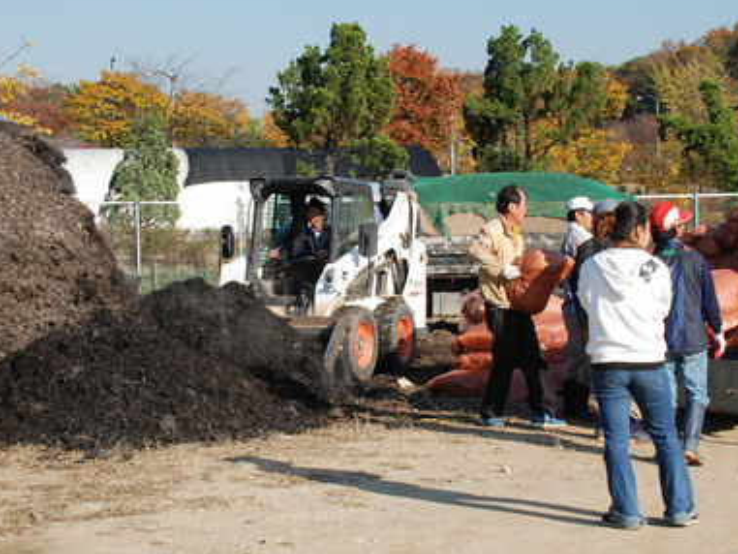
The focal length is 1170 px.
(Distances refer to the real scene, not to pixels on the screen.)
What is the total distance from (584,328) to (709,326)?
121 centimetres

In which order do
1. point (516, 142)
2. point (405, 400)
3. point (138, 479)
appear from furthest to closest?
point (516, 142), point (405, 400), point (138, 479)

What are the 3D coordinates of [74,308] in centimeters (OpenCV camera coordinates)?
(-278, 30, 1105)

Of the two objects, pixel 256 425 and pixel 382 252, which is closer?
pixel 256 425

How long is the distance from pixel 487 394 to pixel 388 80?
2169 centimetres

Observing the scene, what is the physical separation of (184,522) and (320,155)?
25.4 m

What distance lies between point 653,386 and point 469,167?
156 feet

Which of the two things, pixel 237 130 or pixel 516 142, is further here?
pixel 237 130

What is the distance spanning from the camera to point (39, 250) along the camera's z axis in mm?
11039

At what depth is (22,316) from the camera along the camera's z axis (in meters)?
10.8

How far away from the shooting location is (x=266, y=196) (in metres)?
14.1

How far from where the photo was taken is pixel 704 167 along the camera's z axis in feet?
109

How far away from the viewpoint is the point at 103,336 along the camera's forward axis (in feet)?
34.5

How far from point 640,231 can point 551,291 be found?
2.59m

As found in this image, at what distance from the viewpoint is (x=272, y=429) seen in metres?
10.2

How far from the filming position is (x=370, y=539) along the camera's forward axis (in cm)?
664

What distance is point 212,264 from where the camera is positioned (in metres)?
21.6

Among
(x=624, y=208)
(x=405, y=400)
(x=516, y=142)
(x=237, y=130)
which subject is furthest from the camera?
(x=237, y=130)

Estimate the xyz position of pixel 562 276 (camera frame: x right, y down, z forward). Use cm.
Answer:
(157, -1, 951)

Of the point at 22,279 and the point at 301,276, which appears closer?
the point at 22,279

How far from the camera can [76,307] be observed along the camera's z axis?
437 inches

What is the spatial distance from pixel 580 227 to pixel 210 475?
3.87 m

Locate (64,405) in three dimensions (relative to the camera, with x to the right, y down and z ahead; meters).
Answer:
(-2.55, 1.08, 9.79)
